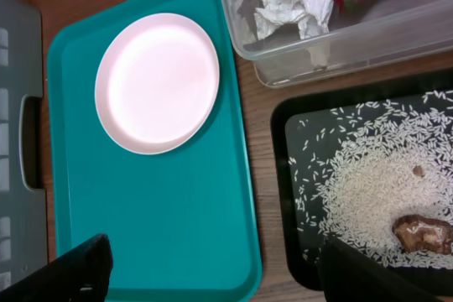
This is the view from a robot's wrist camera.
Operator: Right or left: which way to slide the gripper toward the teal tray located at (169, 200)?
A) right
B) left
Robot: B)
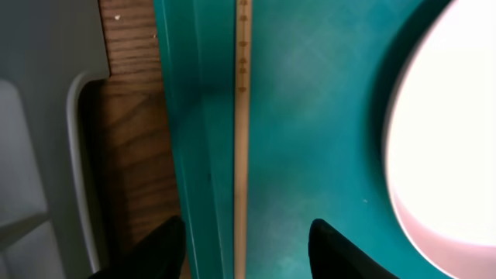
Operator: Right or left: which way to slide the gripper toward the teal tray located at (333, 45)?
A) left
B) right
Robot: B)
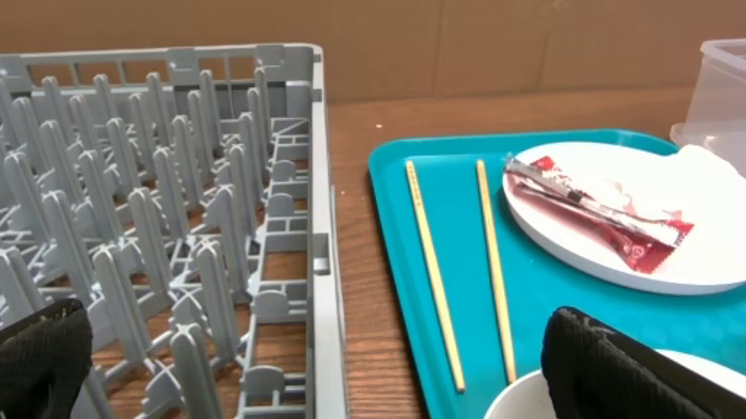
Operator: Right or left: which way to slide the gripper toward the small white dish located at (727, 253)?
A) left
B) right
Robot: B)
